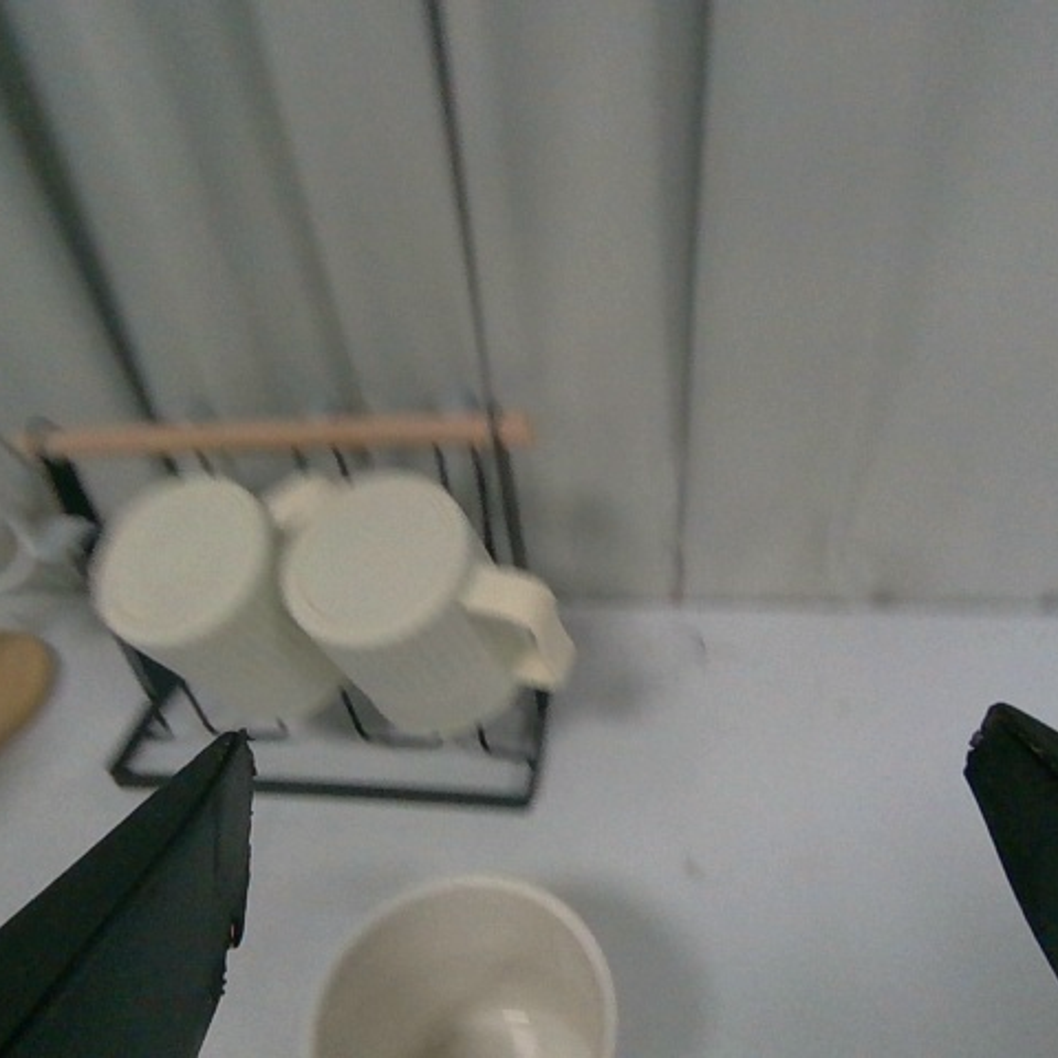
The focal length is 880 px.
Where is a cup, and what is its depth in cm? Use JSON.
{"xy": [468, 973], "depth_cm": 30.9}
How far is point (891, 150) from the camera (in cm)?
32.6
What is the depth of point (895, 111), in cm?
31.7
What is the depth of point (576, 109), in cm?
33.3
